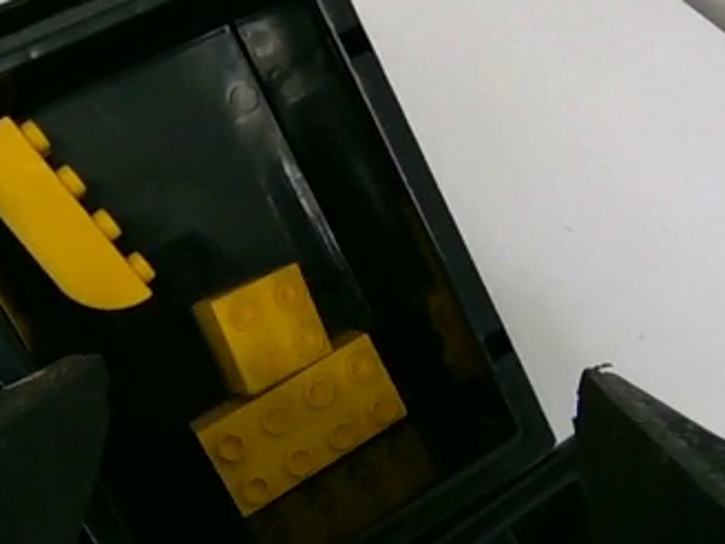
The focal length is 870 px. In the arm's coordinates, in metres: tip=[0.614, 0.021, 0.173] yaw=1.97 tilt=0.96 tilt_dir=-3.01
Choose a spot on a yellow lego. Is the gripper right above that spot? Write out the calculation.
Yellow lego: at (266, 443)
Where the gripper would land: (202, 350)
Gap right in the picture ≈ 0.017 m
Gap up in the picture ≈ -0.029 m
Picture right, in the arm's axes = (cos(yaw), sin(yaw)) = (cos(1.97), sin(1.97)) = (-0.389, 0.921)
Picture up, in the arm's axes = (-sin(yaw), cos(yaw)) = (-0.921, -0.389)
Move = gap right × picture right + gap up × picture up = 0.017 × (-0.389, 0.921) + (-0.029) × (-0.921, -0.389) = (0.020, 0.027) m
Goal = tip + move = (0.614, 0.021) + (0.020, 0.027) = (0.634, 0.048) m
Distance to move = √(0.020² + 0.027²) = 0.034 m
Lined up (within 0.02 m)? 0.034 ≥ 0.02, so no
